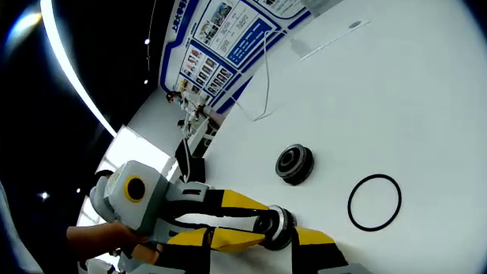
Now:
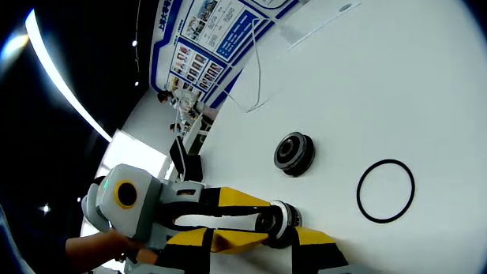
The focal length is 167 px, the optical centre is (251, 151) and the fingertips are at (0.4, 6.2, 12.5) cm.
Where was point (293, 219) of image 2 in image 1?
[289, 223]
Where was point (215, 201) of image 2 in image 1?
[219, 202]
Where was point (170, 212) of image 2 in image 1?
[175, 210]
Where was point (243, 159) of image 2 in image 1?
[246, 165]
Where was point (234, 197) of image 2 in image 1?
[236, 200]
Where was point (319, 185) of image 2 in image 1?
[314, 194]
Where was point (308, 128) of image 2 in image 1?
[308, 140]
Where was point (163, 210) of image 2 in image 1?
[168, 207]
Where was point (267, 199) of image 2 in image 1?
[266, 203]
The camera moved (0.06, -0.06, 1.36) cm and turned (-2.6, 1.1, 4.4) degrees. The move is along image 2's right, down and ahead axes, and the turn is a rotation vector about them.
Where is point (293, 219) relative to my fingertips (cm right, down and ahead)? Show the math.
Same point in image 1: (289, 223)
Lens distortion: small
Corrected for the turn = (289, 223) rotated by (2.6, -1.1, -4.4) degrees = (290, 211)
Shift in y = 211 − 219 = -8 px, too small to triangulate
Depth ≈ 12.3 cm
Right of the camera ≈ 3.4 cm
Down from the camera ≈ 5.4 cm
Offset = (right, down, depth) − fingertips = (3.4, 5.4, 12.3) − (0.4, 6.2, 12.5) = (3.0, -0.8, -0.2) cm
Between the fingers? maybe
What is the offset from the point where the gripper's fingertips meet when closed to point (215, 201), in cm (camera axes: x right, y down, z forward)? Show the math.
Same point in image 1: (219, 202)
Lens distortion: small
Corrected for the turn = (219, 202) rotated by (2.6, -1.1, -4.4) degrees = (220, 196)
Shift in x = 220 − 215 = 5 px, too small to triangulate
Depth ≈ 14.5 cm
Right of the camera ≈ -3.2 cm
Down from the camera ≈ 4.6 cm
Offset = (right, down, depth) − fingertips = (-3.2, 4.6, 14.5) − (0.4, 6.2, 12.5) = (-3.6, -1.6, 2.0) cm
Between the fingers? no
